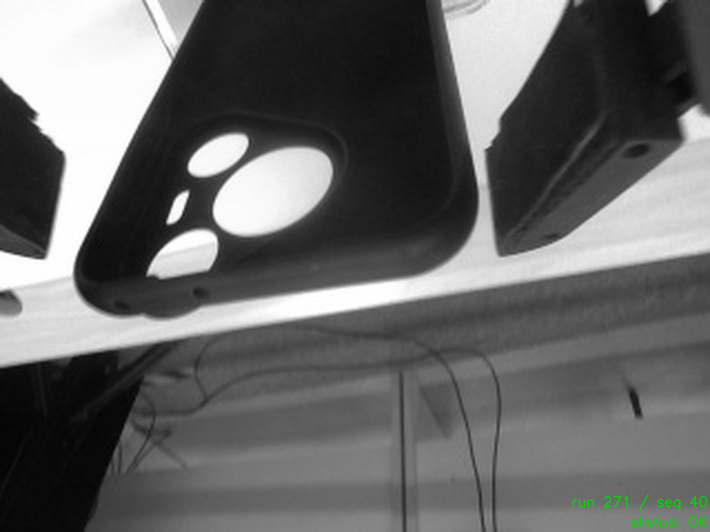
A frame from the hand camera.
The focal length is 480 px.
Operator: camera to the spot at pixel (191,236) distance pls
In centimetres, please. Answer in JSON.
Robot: {"estimate_cm": 29.6}
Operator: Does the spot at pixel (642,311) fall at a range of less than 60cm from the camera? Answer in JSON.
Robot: {"estimate": false}
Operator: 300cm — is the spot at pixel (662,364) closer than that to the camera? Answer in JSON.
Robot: {"estimate": true}
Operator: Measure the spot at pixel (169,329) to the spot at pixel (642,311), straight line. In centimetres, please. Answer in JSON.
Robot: {"estimate_cm": 132.8}
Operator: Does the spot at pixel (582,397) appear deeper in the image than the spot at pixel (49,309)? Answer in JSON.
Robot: {"estimate": true}
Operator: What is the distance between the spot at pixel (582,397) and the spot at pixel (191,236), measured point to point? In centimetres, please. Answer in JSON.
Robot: {"estimate_cm": 163.2}
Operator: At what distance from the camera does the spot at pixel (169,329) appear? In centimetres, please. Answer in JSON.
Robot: {"estimate_cm": 39.6}
